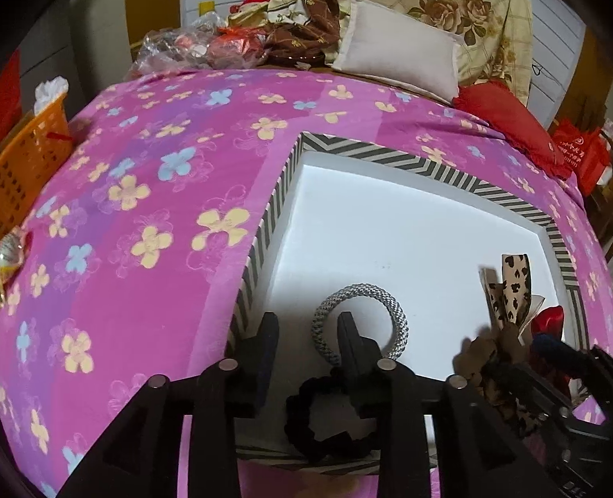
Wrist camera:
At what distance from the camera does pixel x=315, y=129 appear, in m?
It's roughly 0.239 m from the lens.
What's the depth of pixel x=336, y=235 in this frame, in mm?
Depth: 175 mm.
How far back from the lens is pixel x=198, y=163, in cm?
It's about 20.9 cm away.
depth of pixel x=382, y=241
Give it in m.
0.175 m.
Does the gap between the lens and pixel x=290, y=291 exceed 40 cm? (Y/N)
N.
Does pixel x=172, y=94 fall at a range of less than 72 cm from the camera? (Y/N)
Y.
